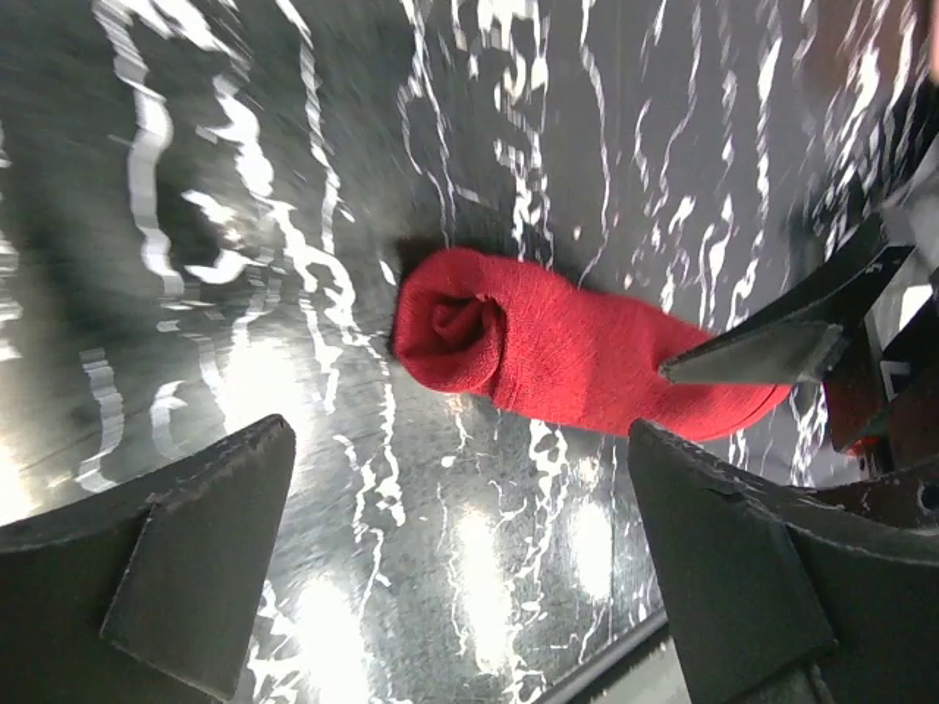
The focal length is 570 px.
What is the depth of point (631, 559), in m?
0.385
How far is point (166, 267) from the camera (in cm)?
18.3
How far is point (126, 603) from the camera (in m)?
0.074
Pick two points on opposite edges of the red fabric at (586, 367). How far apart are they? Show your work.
Real span ≈ 6.3 cm
Opposite edges: (570, 424), (608, 295)
Span in the image = √((608 - 570)² + (424 - 295)²) = 134 px
